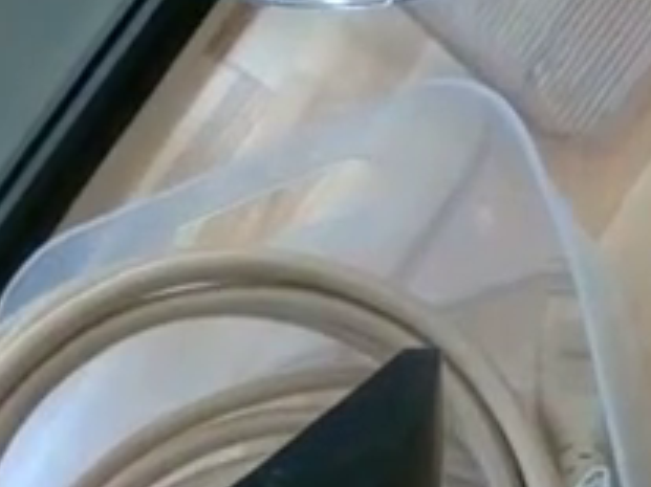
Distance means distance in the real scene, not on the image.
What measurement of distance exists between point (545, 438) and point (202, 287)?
0.262 ft

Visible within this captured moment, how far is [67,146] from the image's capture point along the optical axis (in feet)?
1.240

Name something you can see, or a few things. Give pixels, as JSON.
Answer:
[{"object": "clear tub", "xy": [413, 243]}]

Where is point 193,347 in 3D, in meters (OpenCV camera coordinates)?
(-0.038, 0.031, 0.319)

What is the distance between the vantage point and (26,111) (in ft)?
6.061

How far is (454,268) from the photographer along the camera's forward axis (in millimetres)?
285

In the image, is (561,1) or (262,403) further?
(561,1)

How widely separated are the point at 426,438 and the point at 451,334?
12.9cm

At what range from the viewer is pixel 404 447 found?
83mm

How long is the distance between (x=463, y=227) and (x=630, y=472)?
0.106m

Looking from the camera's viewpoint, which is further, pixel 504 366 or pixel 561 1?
pixel 561 1

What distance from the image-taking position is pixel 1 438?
0.694 feet

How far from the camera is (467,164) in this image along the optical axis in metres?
0.295

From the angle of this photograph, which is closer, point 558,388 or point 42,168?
point 558,388

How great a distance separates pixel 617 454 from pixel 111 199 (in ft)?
0.749

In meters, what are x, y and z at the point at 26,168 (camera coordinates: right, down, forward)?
(-0.104, -0.027, 0.382)

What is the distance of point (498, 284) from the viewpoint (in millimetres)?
274

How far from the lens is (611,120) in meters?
0.274
